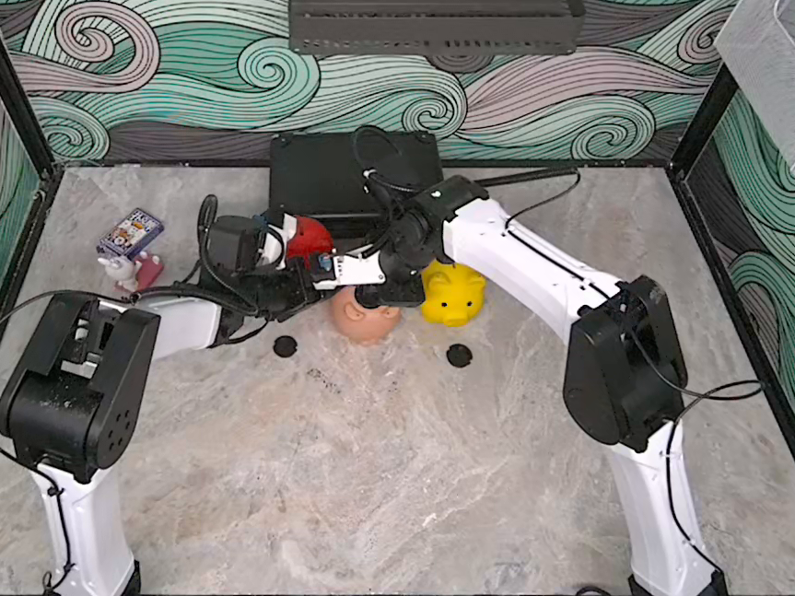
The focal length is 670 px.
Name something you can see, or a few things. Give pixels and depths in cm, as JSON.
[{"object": "clear plastic holder", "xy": [793, 49], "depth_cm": 84.1}, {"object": "card box", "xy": [130, 237], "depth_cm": 110.5}]
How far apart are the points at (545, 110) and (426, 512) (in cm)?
71.9
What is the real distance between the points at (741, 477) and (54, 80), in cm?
120.1
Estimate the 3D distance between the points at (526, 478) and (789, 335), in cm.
47.6
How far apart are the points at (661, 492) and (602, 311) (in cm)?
18.7
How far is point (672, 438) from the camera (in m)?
0.595
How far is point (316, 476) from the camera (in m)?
0.872
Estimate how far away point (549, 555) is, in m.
0.810
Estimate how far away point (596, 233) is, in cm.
114.2
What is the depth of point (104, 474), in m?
0.550
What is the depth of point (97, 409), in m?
0.514
